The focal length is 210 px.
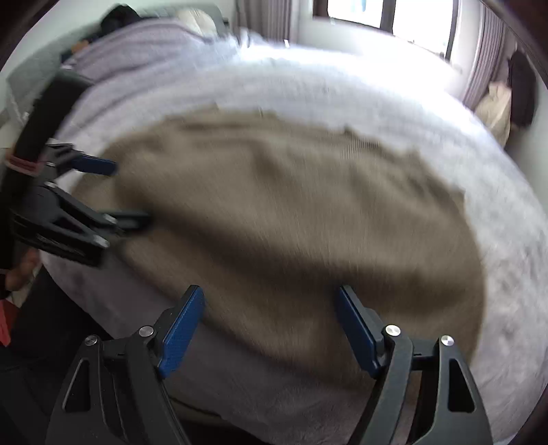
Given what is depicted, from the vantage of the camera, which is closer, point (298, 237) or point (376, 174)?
point (298, 237)

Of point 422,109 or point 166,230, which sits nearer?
point 166,230

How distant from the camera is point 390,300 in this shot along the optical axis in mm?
104

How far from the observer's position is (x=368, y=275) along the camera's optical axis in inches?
4.26

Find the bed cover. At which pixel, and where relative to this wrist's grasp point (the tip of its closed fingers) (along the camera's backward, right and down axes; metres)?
[377,99], offset (-0.255, 0.267, -0.361)

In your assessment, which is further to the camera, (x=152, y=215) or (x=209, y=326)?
(x=152, y=215)

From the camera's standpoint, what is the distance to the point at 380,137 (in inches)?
10.62

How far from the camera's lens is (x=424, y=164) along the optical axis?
0.559 feet

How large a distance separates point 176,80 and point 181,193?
651 millimetres

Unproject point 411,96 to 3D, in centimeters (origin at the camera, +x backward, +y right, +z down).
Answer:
(-45.4, 47.0, -44.6)

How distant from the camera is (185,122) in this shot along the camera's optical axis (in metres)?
0.232

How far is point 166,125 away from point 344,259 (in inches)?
10.36

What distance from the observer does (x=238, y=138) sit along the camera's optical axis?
198 mm

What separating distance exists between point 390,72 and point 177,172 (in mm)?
1206

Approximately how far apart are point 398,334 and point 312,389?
7.2cm

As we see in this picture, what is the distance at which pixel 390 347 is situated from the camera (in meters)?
0.061

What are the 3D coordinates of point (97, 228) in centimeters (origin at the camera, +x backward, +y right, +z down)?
(-11.7, -12.4, -0.3)

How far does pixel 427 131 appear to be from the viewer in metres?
0.298
